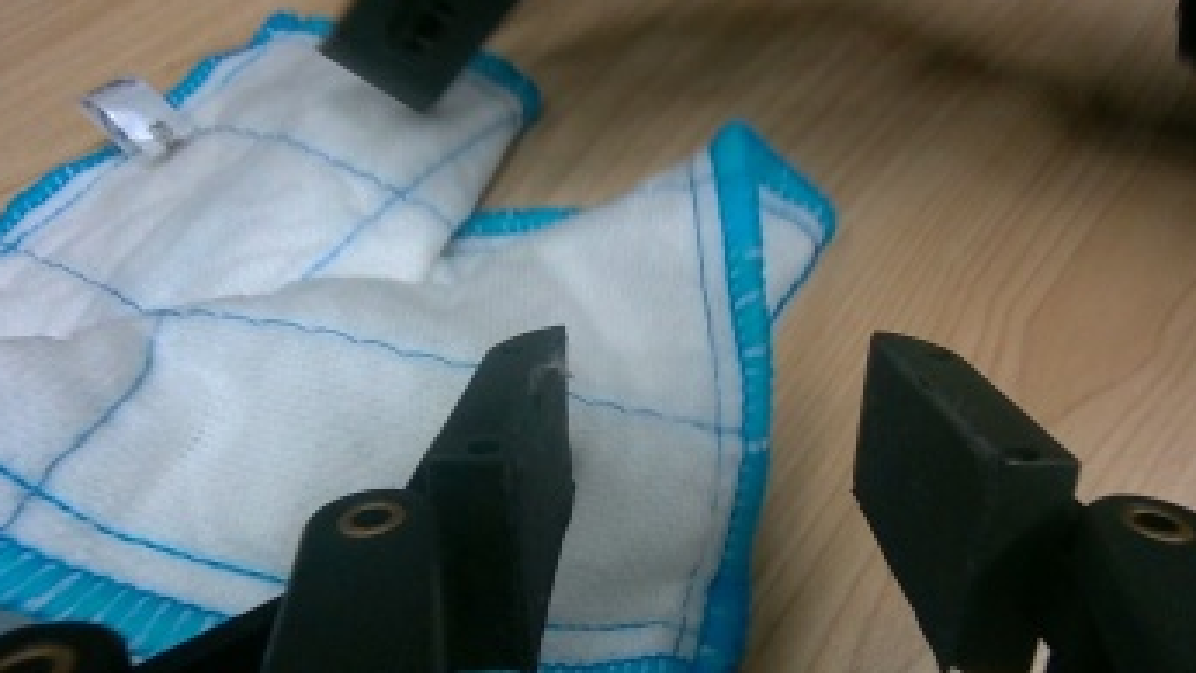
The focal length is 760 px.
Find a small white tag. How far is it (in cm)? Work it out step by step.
Pixel: (143, 126)
Edges: (106, 87), (170, 151)
Apparent size = √((170 − 106)² + (151 − 87)²) = 91 px
Actual size ≈ 2.0 cm
Depth = focal length × actual size / apparent size = 760 × 2.0 / 91 = 16.7 cm
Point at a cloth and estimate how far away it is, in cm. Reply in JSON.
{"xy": [213, 324], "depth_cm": 13.4}
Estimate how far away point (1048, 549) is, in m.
0.071
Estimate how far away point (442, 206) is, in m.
0.159
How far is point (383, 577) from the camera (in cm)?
6.1
